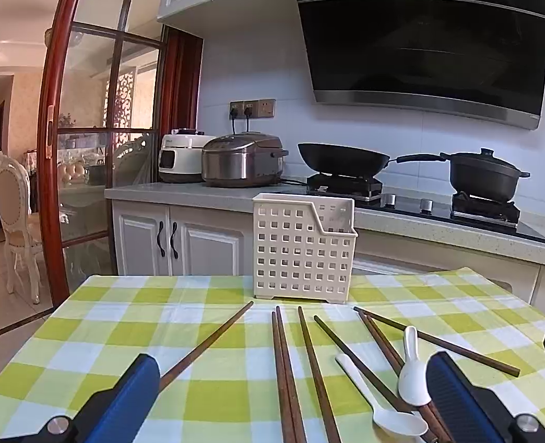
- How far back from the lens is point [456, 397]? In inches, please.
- 2.9 inches
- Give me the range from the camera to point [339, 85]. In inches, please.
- 46.6 inches
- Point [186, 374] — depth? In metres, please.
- 0.282 metres
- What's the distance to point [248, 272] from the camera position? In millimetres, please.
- 963 millimetres
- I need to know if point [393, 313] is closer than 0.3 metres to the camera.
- No
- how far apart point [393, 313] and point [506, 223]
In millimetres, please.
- 594 millimetres
